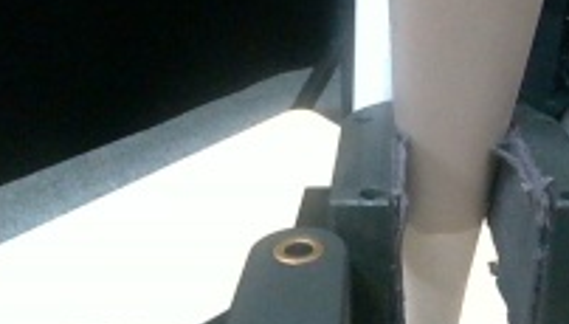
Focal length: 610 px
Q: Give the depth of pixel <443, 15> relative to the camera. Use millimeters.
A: 72 mm
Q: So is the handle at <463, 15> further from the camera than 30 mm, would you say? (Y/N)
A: Y
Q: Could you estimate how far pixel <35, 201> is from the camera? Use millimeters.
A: 1516 mm
